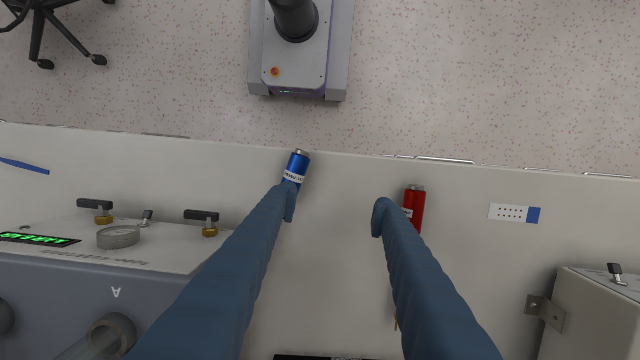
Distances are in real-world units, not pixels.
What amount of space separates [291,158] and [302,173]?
0.092ft

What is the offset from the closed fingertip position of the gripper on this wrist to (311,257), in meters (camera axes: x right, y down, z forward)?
(-0.032, 0.095, 0.090)

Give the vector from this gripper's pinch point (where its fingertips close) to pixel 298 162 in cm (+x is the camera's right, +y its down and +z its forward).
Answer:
(-5.0, -6.2, 4.0)

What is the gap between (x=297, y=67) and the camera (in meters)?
1.028

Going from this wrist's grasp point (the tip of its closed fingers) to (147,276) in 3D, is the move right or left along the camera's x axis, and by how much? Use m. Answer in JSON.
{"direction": "left", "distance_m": 0.196}

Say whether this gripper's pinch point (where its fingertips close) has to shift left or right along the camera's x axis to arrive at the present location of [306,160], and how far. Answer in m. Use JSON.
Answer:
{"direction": "left", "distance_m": 0.038}

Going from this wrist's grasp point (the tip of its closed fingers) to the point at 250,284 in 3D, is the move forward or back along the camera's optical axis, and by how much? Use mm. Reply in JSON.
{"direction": "back", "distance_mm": 204}

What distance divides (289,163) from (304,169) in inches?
0.96

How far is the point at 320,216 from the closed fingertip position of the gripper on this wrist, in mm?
86

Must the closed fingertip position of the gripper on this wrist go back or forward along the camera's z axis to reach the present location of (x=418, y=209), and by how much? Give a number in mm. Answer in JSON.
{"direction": "forward", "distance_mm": 37}

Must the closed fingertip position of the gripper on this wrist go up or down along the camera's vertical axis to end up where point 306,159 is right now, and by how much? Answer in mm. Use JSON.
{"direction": "up", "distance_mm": 67}

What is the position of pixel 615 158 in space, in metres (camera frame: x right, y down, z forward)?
(1.556, -0.113, 1.208)

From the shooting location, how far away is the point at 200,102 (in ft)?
4.308

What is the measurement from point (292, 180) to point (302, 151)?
0.046 m

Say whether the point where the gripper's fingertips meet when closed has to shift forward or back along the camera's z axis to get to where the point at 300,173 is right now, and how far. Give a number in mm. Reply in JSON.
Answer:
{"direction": "forward", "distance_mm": 45}

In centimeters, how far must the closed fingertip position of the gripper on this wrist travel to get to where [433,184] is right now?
17.5

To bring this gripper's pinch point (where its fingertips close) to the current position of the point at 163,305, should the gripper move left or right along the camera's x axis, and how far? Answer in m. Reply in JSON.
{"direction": "left", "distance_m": 0.180}

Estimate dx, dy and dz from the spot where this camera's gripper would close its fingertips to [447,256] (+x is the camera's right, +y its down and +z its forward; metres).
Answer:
(0.190, 0.089, 0.075)

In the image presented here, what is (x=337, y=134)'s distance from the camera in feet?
4.217

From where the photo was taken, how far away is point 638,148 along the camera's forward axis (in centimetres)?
119.6
